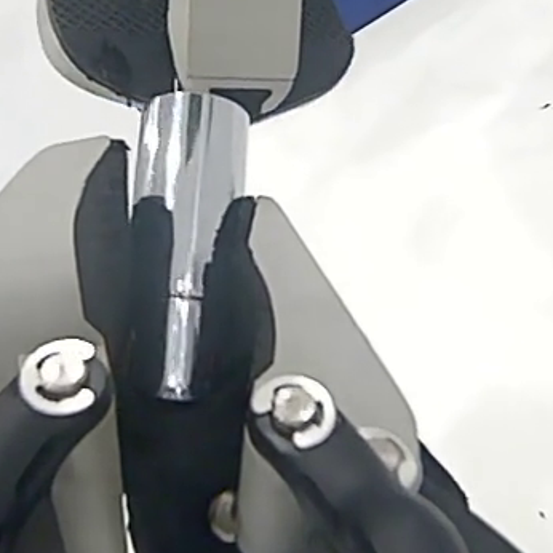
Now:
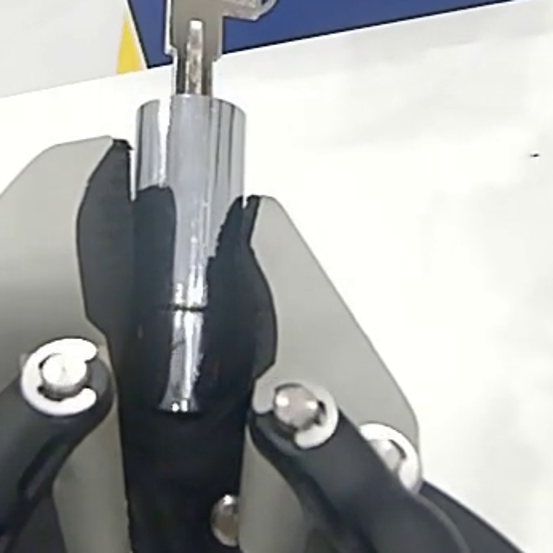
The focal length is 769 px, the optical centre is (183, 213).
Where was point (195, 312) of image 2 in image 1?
moved
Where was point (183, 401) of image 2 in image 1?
moved
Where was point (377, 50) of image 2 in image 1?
[365, 55]
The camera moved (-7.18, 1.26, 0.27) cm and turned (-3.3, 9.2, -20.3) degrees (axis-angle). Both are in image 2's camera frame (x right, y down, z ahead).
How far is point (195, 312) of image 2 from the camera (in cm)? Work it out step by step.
Match in image 1: it moved, so can't triangulate
Estimated depth ≈ 10.9 cm
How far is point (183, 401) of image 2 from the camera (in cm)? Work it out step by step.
Match in image 1: it moved, so can't triangulate
Estimated depth ≈ 10.6 cm
